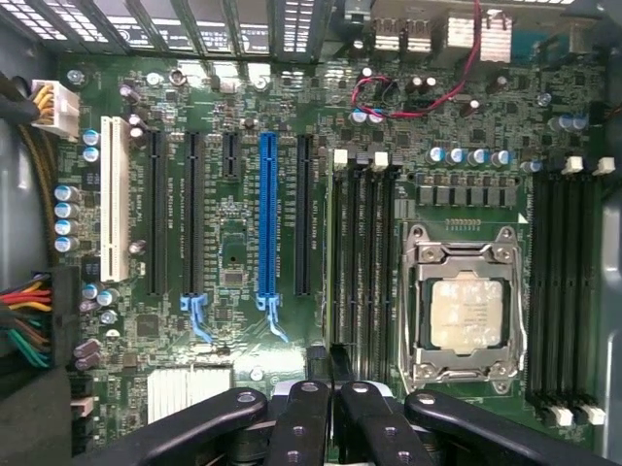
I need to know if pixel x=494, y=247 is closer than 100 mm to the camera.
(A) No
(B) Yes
(A)
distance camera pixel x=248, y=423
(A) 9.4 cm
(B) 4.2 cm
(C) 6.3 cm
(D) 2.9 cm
(A)
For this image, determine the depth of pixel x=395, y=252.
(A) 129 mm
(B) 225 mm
(B)
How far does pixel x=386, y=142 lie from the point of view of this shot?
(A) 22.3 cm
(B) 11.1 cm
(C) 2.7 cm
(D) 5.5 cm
(A)
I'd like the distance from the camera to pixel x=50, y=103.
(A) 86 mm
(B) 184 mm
(B)
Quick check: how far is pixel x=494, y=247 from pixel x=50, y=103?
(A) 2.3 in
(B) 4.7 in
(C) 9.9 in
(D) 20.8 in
(C)
